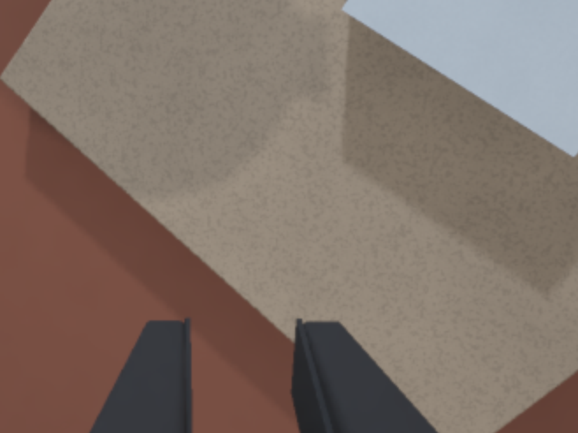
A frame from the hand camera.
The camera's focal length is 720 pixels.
When the block located at column 517, row 6 and the spot at pixel column 246, row 268 are compared by camera distance, the farther is the spot at pixel column 246, row 268.
The box located at column 366, row 134 sits 7.3 inches from the camera.
From the camera's viewpoint, the closer of the spot at pixel column 397, row 161 and the spot at pixel column 503, row 6 is the spot at pixel column 503, row 6.
When the spot at pixel column 25, row 60 and the spot at pixel column 440, row 48 are compared by camera distance, the farther is the spot at pixel column 25, row 60.
The spot at pixel column 519, row 99 is at a depth of 6.1 inches.
Seen from the camera, the spot at pixel column 16, row 337 lies at a depth of 9.8 inches.
